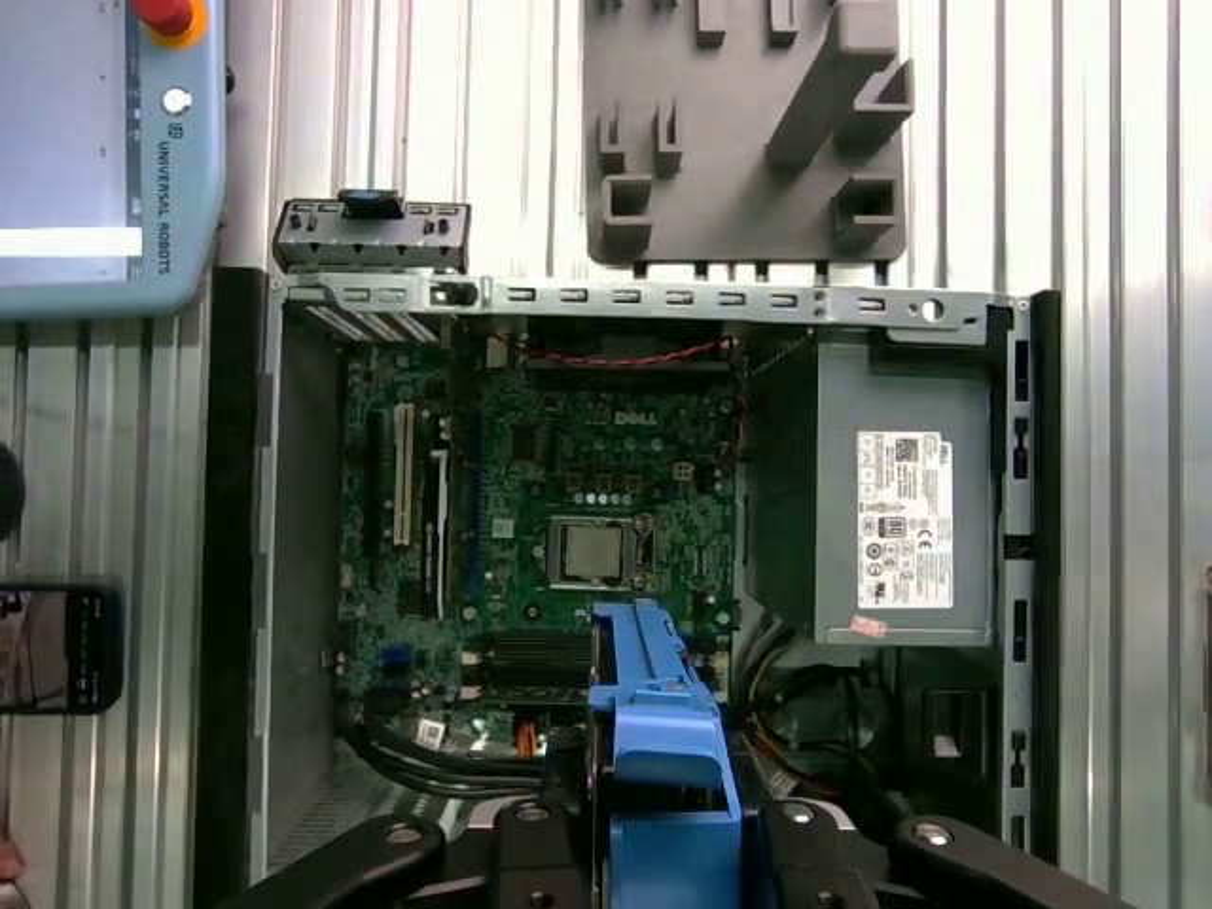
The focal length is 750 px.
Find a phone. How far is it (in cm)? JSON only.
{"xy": [59, 648], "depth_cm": 45.7}
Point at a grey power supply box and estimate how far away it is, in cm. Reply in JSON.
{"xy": [906, 512], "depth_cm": 32.7}
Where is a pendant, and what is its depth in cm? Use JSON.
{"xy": [97, 154], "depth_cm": 44.4}
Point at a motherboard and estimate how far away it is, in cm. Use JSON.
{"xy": [567, 512], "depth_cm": 46.1}
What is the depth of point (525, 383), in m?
0.47
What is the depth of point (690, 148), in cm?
48.1
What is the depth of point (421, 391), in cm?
46.3
